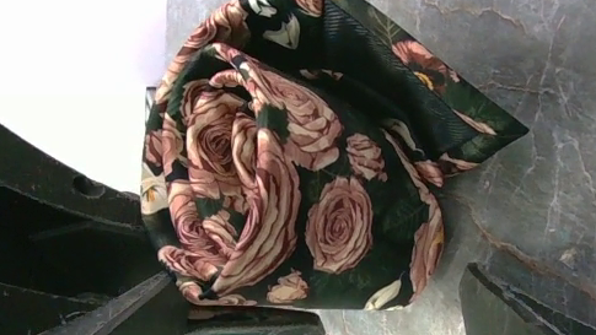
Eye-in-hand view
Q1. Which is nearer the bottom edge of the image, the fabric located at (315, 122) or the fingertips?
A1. the fingertips

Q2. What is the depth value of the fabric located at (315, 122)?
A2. 0.124 meters

